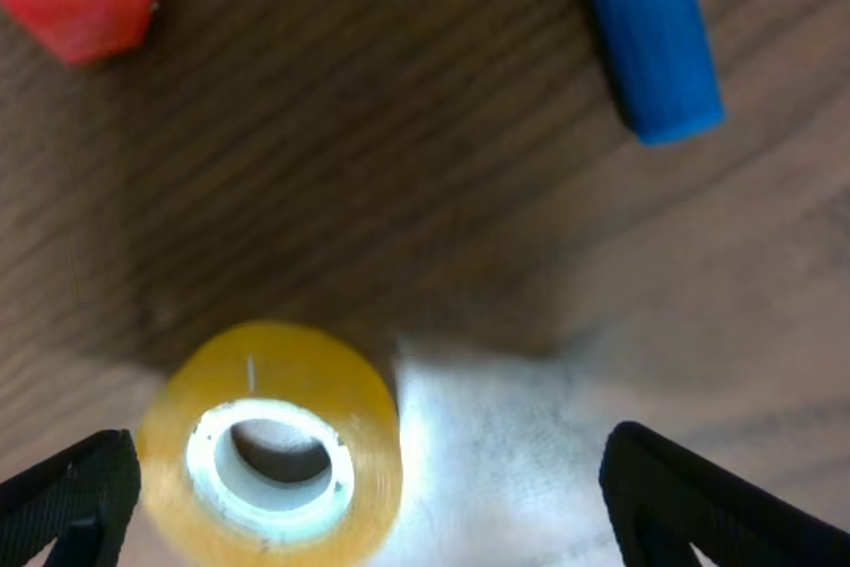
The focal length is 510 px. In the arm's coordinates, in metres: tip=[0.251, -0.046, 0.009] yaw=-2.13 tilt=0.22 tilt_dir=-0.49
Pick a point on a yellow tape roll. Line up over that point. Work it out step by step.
Yellow tape roll: pixel (269, 361)
Where the gripper would land: (365, 442)
Gap right in the picture ≈ -0.019 m
Gap up in the picture ≈ 0.015 m
Picture right, in the arm's axes = (cos(yaw), sin(yaw)) = (cos(-2.13), sin(-2.13)) = (-0.531, -0.848)
Picture up, in the arm's axes = (-sin(yaw), cos(yaw)) = (0.848, -0.531)
Move = gap right × picture right + gap up × picture up = -0.019 × (-0.531, -0.848) + 0.015 × (0.848, -0.531) = (0.023, 0.008) m
Target = tip + move = (0.251, -0.046) + (0.023, 0.008) = (0.274, -0.038) m
Length of the move = √(0.023² + 0.008²) = 0.024 m
Lined up before moving (within 0.02 m)? 0.024 ≥ 0.02, so no
